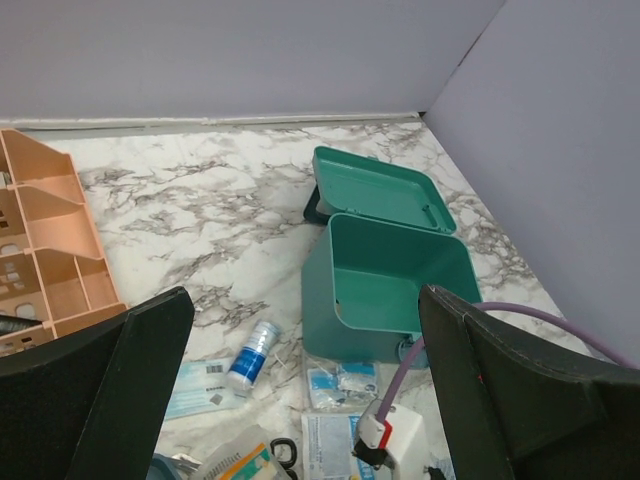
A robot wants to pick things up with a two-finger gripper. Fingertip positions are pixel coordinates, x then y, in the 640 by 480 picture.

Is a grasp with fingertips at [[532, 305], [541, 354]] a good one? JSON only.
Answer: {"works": true}

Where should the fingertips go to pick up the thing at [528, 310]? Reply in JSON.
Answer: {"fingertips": [[507, 302], [532, 345]]}

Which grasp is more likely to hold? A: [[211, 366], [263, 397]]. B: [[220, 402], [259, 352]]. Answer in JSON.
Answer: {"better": "A", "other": "finger_hits_object"}

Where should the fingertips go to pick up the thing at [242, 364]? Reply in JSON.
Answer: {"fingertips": [[231, 349], [268, 370]]}

